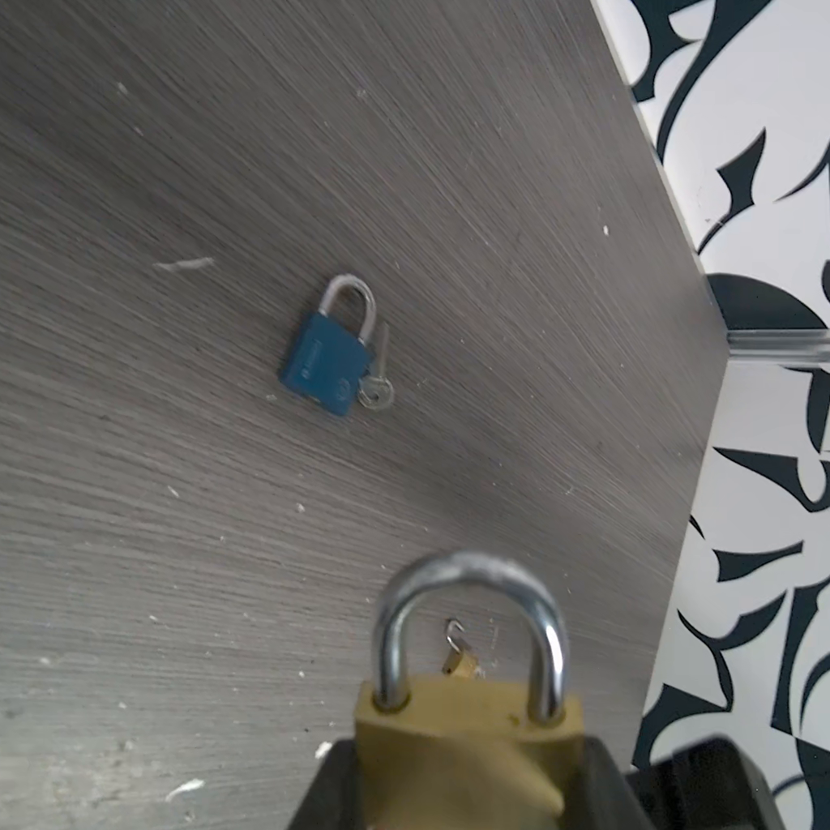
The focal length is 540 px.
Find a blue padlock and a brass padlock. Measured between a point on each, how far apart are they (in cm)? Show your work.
Blue padlock: pixel (331, 356), depth ≈ 25.9 cm
Brass padlock: pixel (471, 761), depth ≈ 8.3 cm
Gap in the image plane ≈ 11.1 cm
Depth gap = 25.9 − 8.3 = 17.6 cm
Straight-line distance = √(gap in the image plane² + depth gap²) = √(11.1² + 17.6²) = 20.8 cm
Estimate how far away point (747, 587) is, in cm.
72.6
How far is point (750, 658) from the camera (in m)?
0.699
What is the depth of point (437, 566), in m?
0.075
